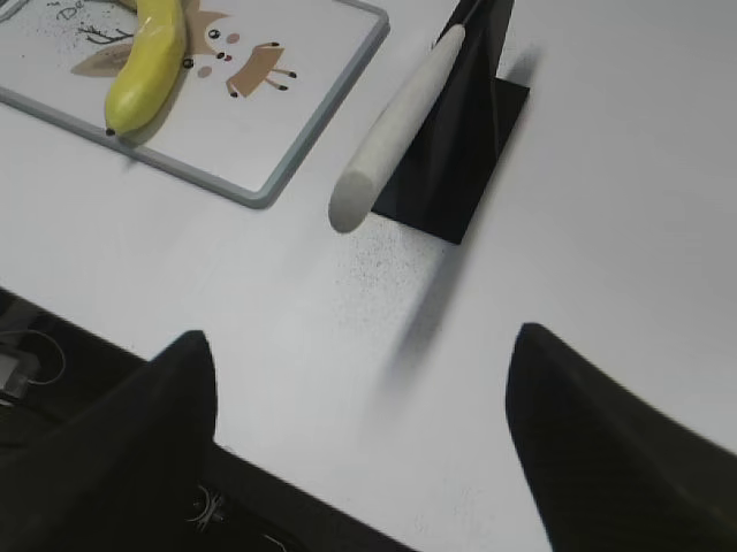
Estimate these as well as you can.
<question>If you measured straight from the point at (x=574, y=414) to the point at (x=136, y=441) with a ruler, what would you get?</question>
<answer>About 2.6 in apart.</answer>
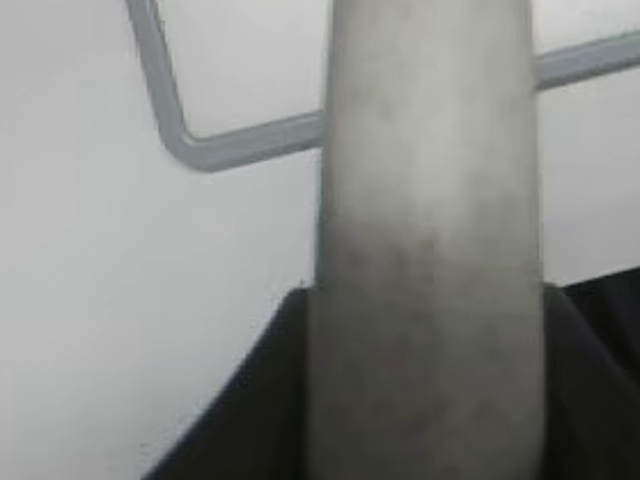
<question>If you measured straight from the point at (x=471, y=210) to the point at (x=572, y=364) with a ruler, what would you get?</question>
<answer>About 0.8 in apart.</answer>
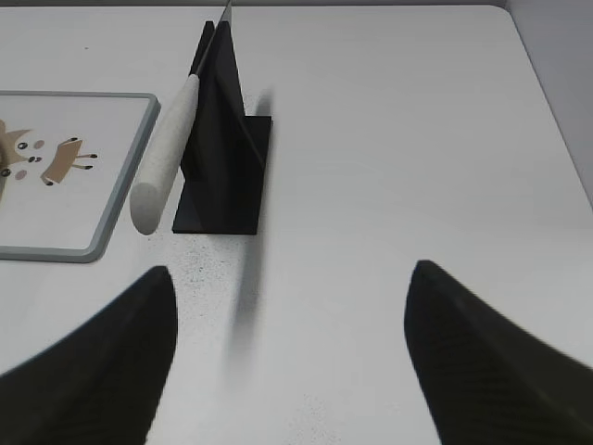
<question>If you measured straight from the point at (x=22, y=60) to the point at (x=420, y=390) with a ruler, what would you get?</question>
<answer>About 23.4 in apart.</answer>
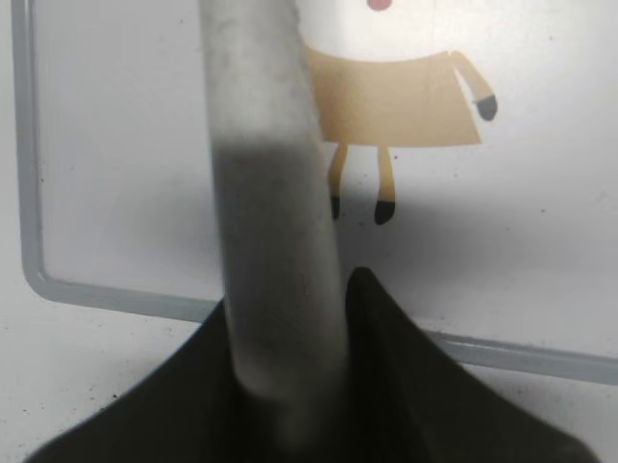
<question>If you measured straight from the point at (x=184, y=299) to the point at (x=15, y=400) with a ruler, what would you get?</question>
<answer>About 3.6 in apart.</answer>
